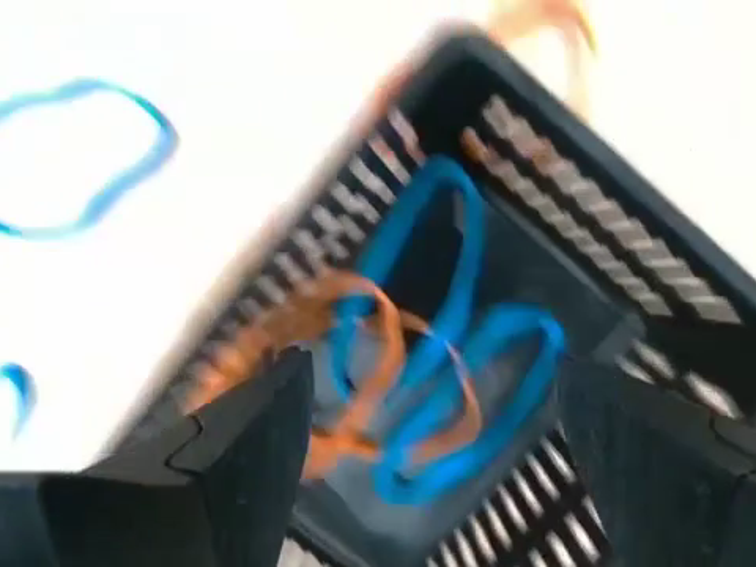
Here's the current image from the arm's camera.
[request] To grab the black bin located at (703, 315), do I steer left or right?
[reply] Right.
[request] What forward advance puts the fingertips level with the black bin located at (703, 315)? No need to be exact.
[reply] That'd be 0.02 m.
